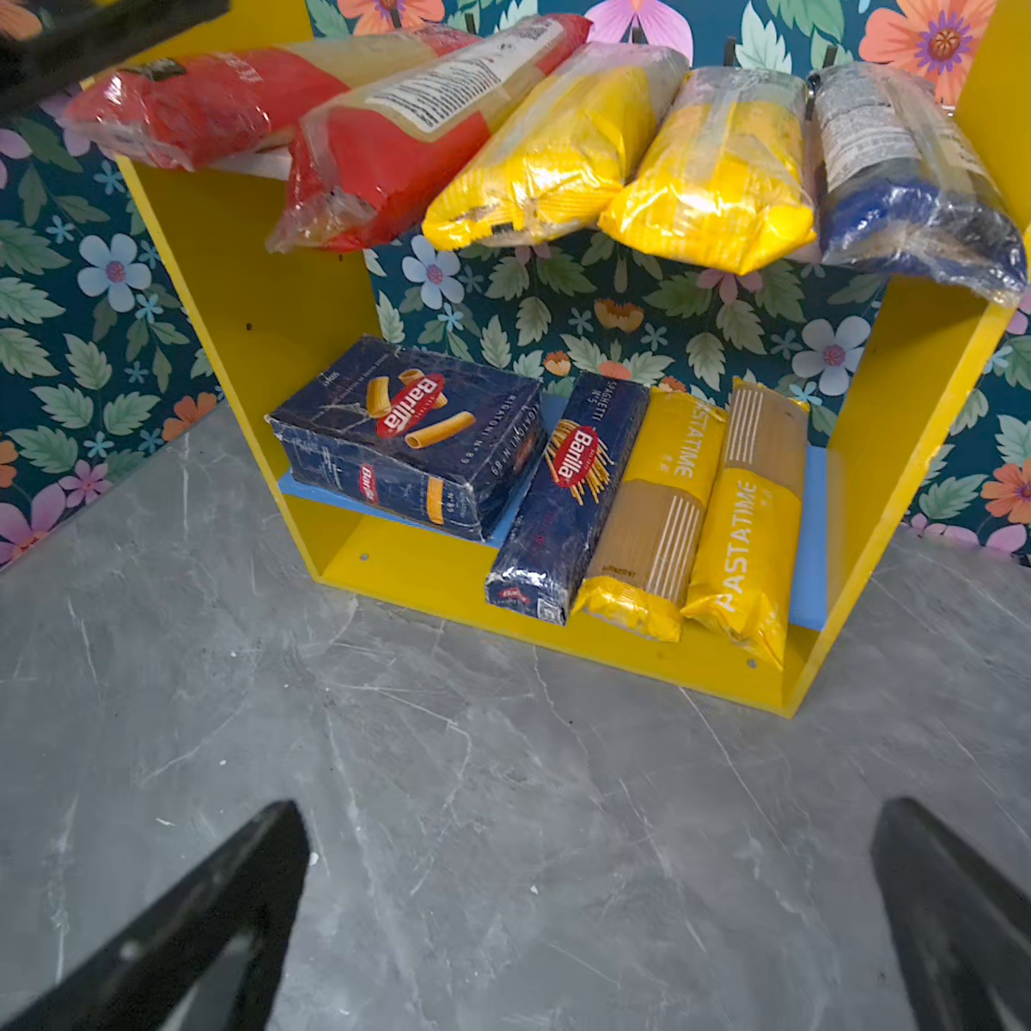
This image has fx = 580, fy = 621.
Which side should I shove the red-ended bag at (186, 112) from, left or right, so it slides out of the frame across the closer side edge?
1) right 2) left
-> 1
If you swept your gaze across the photo from one side edge to the other, which edge, left or right, should you start from to reach the red-ended bag at (186, 112) as early as possible?
1) right 2) left
-> 2
